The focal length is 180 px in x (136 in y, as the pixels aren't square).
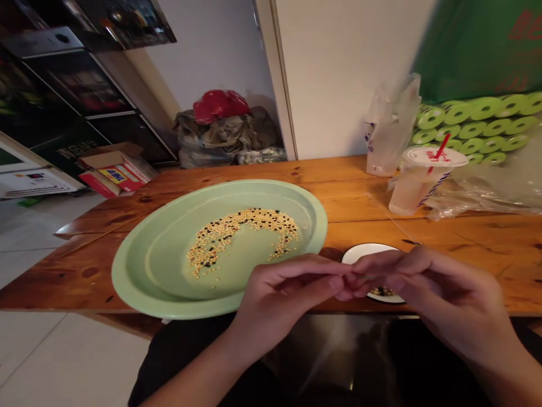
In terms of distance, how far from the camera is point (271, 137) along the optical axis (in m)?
1.310

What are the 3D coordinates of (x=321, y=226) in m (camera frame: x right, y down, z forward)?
(0.079, 0.046, 0.268)

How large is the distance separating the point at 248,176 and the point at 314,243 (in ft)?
1.633

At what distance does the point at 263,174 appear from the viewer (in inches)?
26.35

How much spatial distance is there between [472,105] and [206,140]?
133.1 centimetres

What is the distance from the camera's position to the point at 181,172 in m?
0.845

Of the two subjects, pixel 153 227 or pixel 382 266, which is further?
pixel 153 227

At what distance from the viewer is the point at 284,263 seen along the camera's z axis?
5.93 inches

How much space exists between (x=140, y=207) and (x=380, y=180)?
77.1 cm

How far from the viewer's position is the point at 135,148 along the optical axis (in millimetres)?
1670

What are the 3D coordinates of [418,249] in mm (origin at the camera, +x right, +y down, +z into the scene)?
(113, 46, 122)

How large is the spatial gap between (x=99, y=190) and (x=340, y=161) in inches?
78.70

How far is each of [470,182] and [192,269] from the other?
2.220ft

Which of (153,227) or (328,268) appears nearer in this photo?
(328,268)

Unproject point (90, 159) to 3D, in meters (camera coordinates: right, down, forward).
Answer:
(-1.285, -0.416, 1.473)

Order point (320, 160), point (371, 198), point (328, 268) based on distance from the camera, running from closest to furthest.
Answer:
1. point (328, 268)
2. point (371, 198)
3. point (320, 160)

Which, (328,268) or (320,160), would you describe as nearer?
(328,268)

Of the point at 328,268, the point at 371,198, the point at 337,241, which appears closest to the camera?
the point at 328,268

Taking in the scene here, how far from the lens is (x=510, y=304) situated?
0.205 metres

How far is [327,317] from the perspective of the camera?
0.539 metres

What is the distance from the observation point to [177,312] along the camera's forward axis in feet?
0.728

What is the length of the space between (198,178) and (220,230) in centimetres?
39.8

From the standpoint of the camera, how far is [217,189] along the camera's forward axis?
437 millimetres
